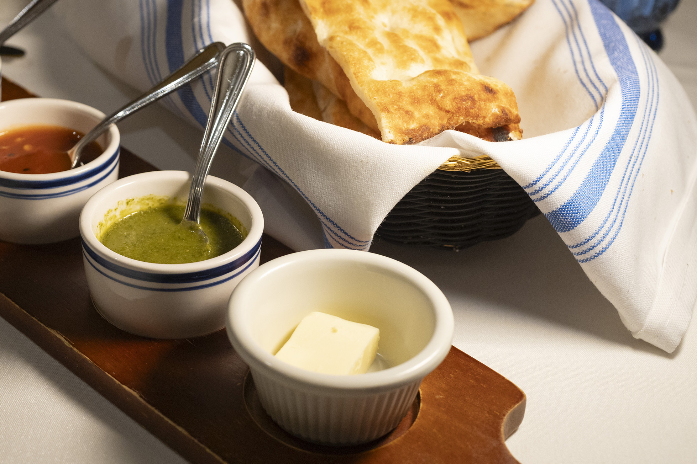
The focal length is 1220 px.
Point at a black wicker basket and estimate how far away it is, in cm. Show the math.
Pixel: (459, 207)
Edge pixels: (376, 232), (525, 193)
Size in pixels = √((525 − 376)² + (232 − 193)²) = 154 px
Real size ≈ 6.9 cm
Distance from the camera = focal length × real size / size in pixels = 1220 × 6.9 / 154 = 54.7 cm
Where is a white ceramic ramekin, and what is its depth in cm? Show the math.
Pixel: (352, 300)
Edge pixels: (227, 332), (448, 347)
Size in pixels = √((448 − 227)² + (347 − 332)²) = 222 px
Real size ≈ 8.4 cm
Distance from the camera = focal length × real size / size in pixels = 1220 × 8.4 / 222 = 46.2 cm
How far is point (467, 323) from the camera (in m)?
0.55
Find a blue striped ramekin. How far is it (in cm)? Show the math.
Pixel: (167, 283)
Edge pixels: (88, 281), (261, 236)
Size in pixels = √((261 − 88)² + (281 − 236)²) = 179 px
Real size ≈ 7.2 cm
Distance from the camera = focal length × real size / size in pixels = 1220 × 7.2 / 179 = 49.1 cm
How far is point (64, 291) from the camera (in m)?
0.53
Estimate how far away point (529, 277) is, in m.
0.57
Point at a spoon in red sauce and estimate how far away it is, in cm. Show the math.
Pixel: (152, 95)
Edge pixels: (67, 154), (224, 46)
Size in pixels = √((224 − 67)² + (154 − 46)²) = 191 px
Real size ≈ 8.9 cm
Distance from the camera = focal length × real size / size in pixels = 1220 × 8.9 / 191 = 56.8 cm
